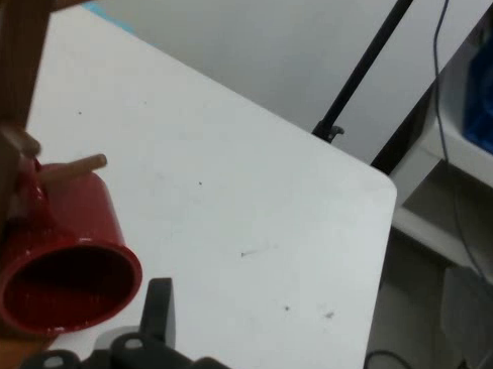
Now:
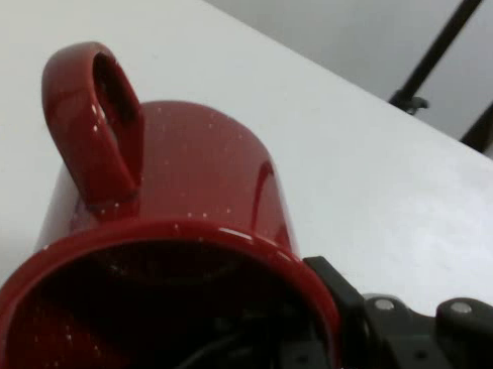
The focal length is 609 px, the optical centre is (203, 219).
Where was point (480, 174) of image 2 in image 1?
[372, 183]
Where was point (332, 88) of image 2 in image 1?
[271, 122]
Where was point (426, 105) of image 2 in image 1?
[342, 131]
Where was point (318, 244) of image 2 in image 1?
[259, 228]
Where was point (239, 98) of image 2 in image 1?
[206, 130]
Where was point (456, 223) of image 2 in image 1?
[352, 215]
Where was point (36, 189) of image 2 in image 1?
hidden
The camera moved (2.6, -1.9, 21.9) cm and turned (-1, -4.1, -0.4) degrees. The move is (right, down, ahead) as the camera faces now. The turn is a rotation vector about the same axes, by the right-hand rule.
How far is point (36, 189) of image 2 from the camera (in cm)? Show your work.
In image 1: hidden, so can't triangulate
Estimated depth ≈ 37.7 cm
